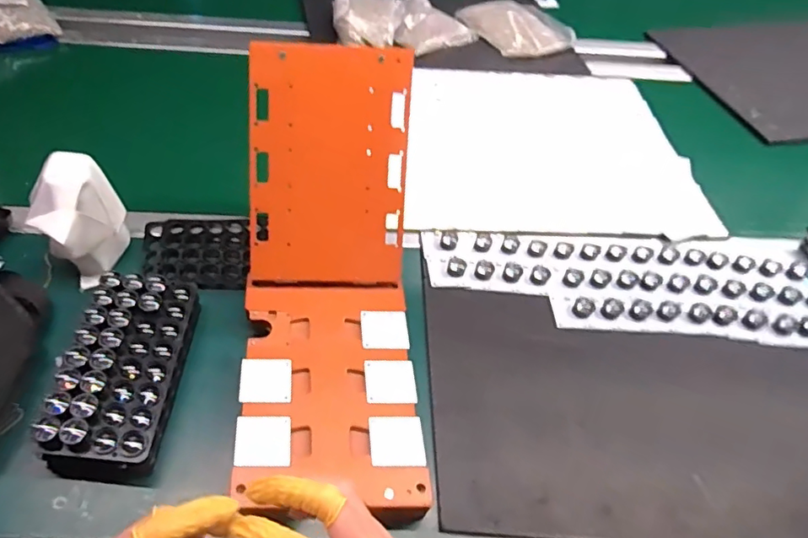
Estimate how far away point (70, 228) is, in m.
0.55
